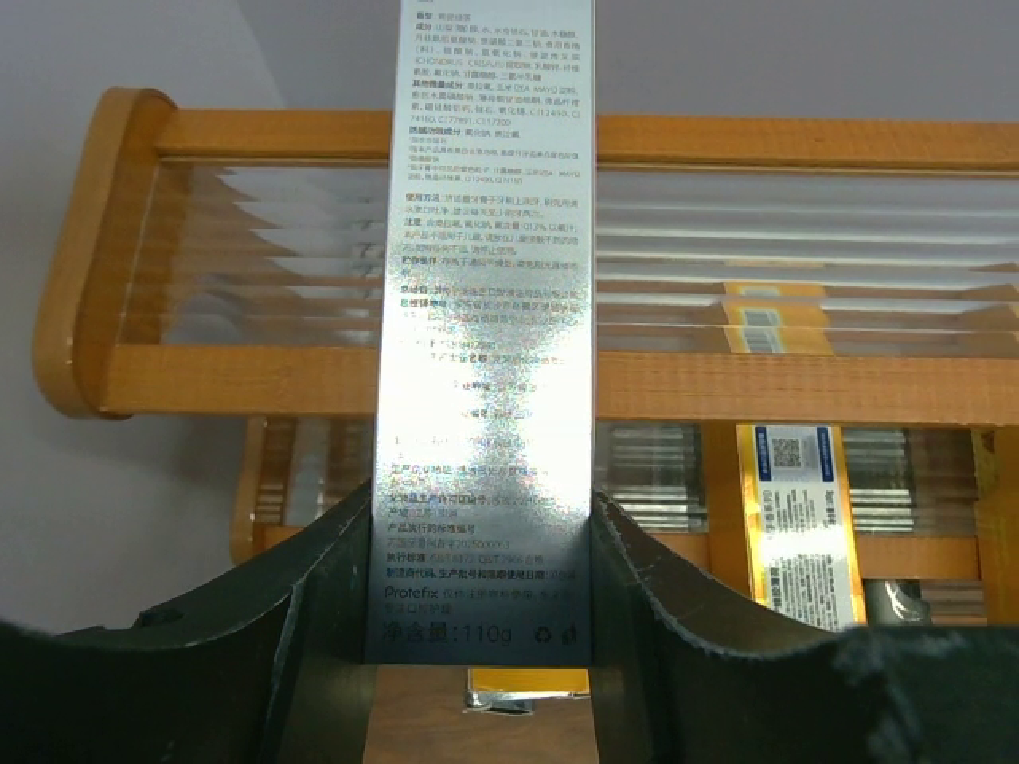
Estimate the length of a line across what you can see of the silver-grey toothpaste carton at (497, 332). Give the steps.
Real size ≈ 4.2 cm
Edges: (382, 330), (595, 334)
Size in the image = √((595 − 382)² + (334 − 330)²) = 213 px
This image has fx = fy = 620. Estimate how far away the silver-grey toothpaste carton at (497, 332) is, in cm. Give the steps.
Depth = focal length × real size / size in the image = 620 × 4.2 / 213 = 12.2 cm
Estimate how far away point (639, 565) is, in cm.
9.0
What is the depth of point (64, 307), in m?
0.165
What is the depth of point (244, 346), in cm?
17.6
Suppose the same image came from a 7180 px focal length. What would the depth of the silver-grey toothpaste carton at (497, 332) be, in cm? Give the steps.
Depth = focal length × real size / size in the image = 7180 × 4.2 / 213 = 141.6 cm
